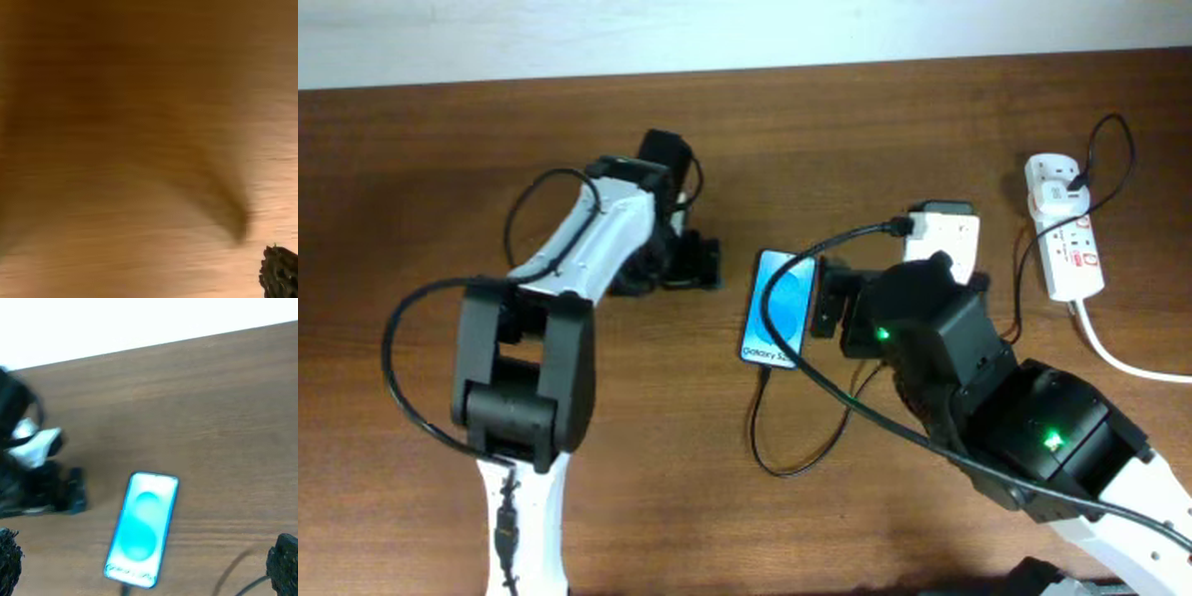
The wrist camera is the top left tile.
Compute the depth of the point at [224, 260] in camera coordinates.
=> 113 mm
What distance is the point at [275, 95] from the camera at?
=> 89 mm
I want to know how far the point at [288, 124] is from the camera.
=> 94 mm
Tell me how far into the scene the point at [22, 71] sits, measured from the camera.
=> 77 mm
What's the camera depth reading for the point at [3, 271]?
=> 102 mm
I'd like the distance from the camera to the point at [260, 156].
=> 97 mm
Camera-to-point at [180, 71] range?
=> 82 mm
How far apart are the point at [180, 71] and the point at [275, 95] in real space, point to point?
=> 29 mm
